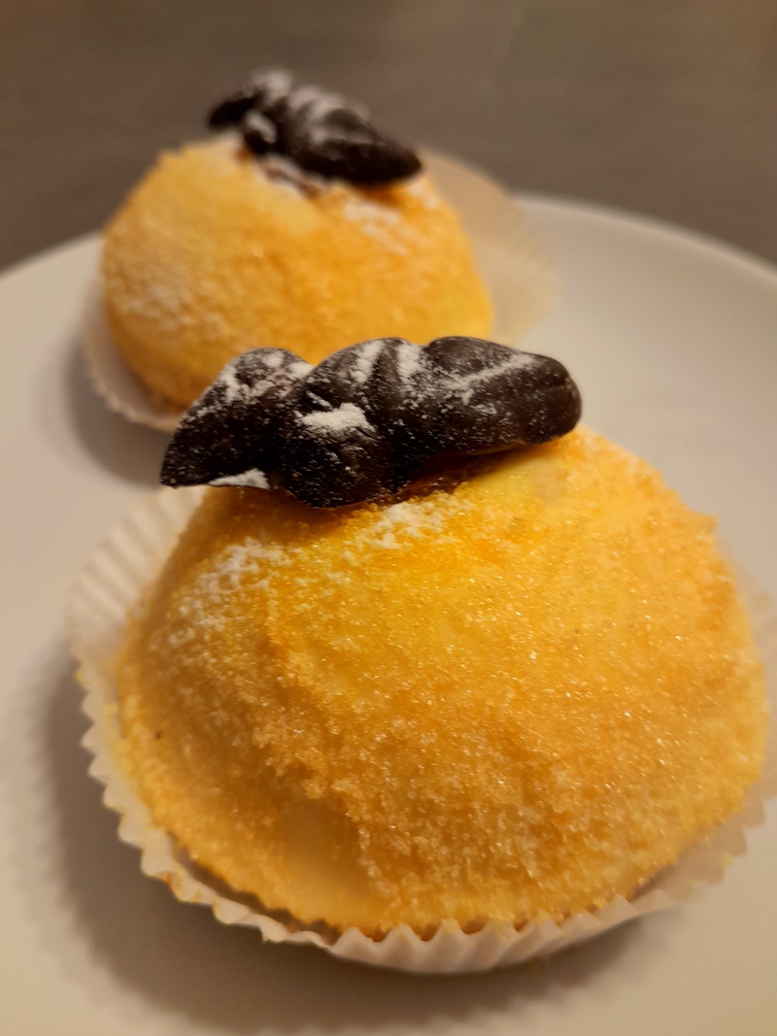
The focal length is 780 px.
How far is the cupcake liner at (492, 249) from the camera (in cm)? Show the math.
Endpoints: (82, 350), (535, 231)
True span: about 9.4 cm
Span in pixels = sqrt((535 - 82)^2 + (350 - 231)^2) = 468 px
Distance = focal length * true span / span in pixels = 780 * 9.4 / 468 = 15.7 cm
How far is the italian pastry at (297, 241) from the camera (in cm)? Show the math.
Endpoints: (105, 312), (461, 226)
True span: about 6.9 cm
Span in pixels = sqrt((461 - 105)^2 + (312 - 226)^2) = 366 px
Distance = focal length * true span / span in pixels = 780 * 6.9 / 366 = 14.7 cm
